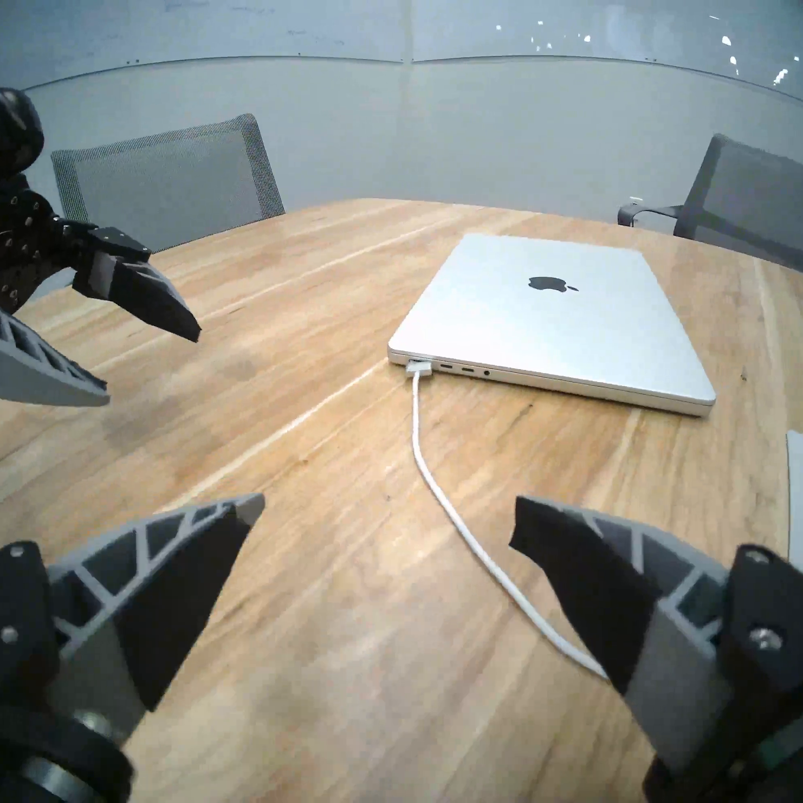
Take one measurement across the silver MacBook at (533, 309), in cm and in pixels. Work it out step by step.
True span ≈ 21.8 cm
Endpoints: (423, 291), (687, 336)
Apparent span = sqrt((687 - 423)^2 + (336 - 291)^2) = 268 px
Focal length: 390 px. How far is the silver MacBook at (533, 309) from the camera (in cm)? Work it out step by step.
Depth = focal length * true span / apparent span = 390 * 21.8 / 268 = 31.7 cm
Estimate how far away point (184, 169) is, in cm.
77.8
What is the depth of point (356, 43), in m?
1.923
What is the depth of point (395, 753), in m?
0.110
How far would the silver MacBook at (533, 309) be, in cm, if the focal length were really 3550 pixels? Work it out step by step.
Depth = focal length * true span / apparent span = 3550 * 21.8 / 268 = 288.8 cm
